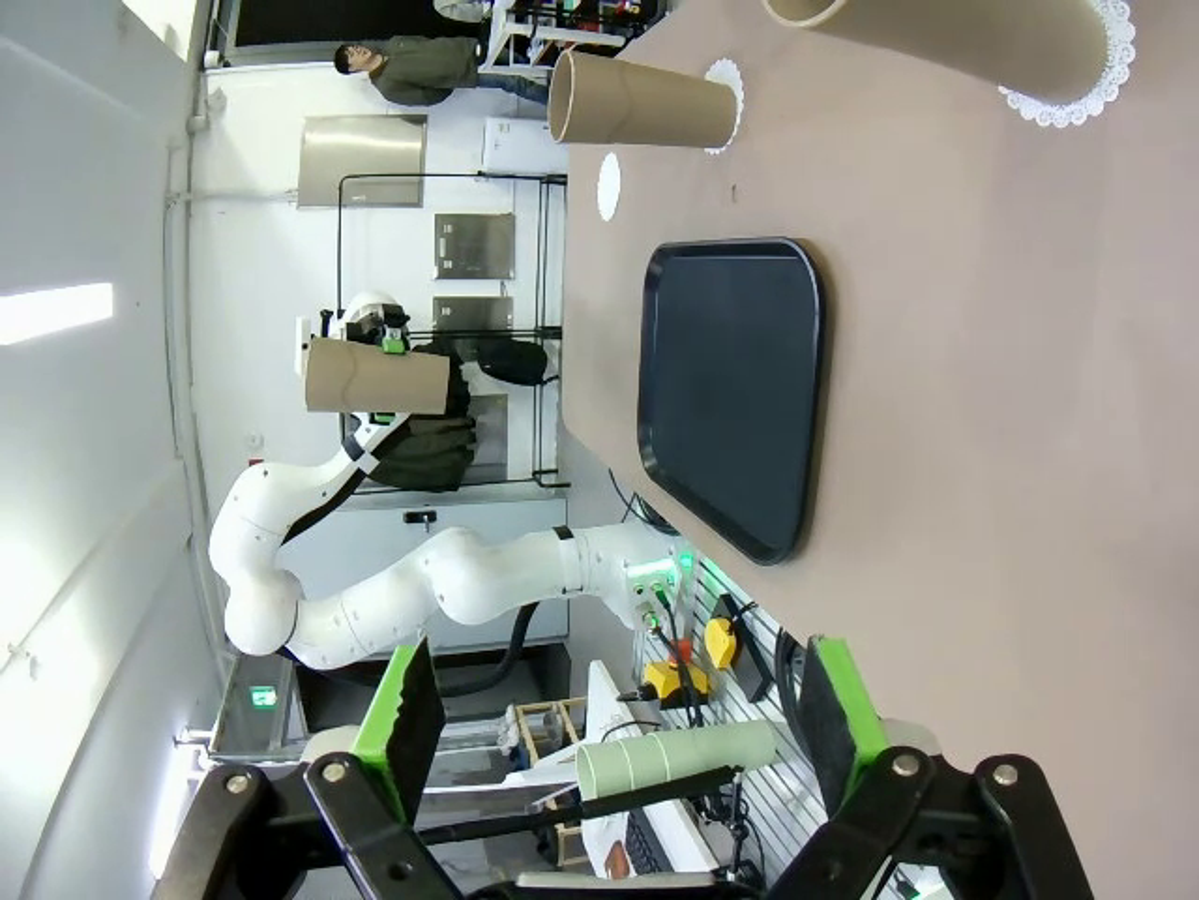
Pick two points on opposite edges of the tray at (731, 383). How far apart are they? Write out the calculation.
True size ≈ 26.5 cm
Edge pixels: (723, 537), (737, 241)
Apparent size = √((737 − 723)² + (537 − 241)²) = 296 px
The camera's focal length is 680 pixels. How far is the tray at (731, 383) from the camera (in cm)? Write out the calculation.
Distance = focal length × true size ÷ apparent size = 680 × 26.5 ÷ 296 = 60.9 cm
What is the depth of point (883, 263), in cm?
39.9
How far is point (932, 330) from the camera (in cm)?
36.5
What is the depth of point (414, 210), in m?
3.975
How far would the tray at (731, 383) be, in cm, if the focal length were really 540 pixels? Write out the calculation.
Distance = focal length × true size ÷ apparent size = 540 × 26.5 ÷ 296 = 48.3 cm
